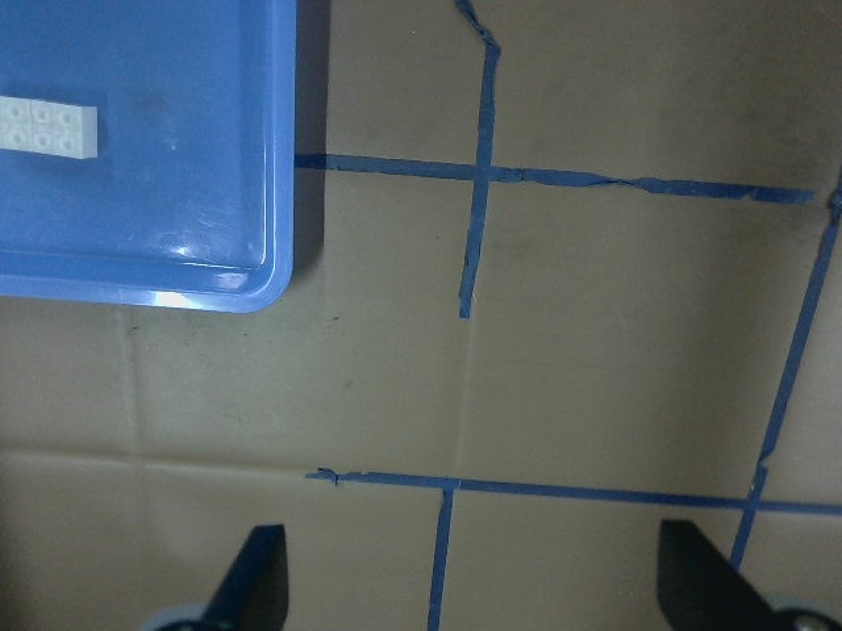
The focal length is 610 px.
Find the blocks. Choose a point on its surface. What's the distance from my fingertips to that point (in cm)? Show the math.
Where the fingertips would meet: pixel (468, 535), depth ≈ 16.0 cm
Blocks: pixel (48, 129), depth ≈ 38.4 cm
Ahead = object depth − fingertip depth = 38.4 − 16.0 = 22.4 cm
Right of the fingertips ≈ -24.9 cm
Down from the fingertips ≈ -17.5 cm
Straight-line distance = √(ahead² + right² + down²) = √(22.4² + (-24.9)² + (-17.5)²) = 37.8 cm
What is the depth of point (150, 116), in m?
0.40
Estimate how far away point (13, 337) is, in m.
0.45
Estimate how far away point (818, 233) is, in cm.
41.1
